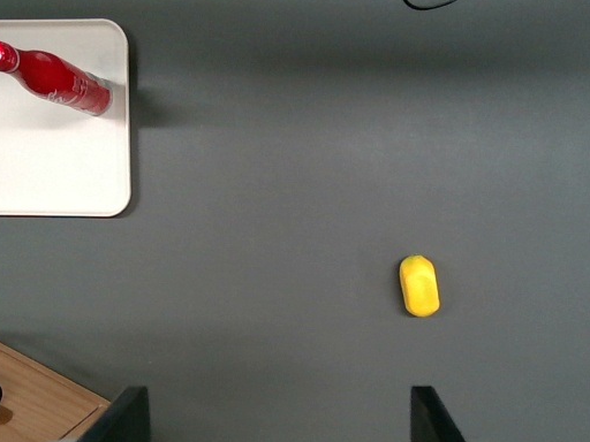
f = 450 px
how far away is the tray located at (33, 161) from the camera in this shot 0.634m.
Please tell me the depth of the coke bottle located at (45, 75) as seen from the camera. 0.494m.
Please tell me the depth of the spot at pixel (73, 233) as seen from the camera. 0.636m.
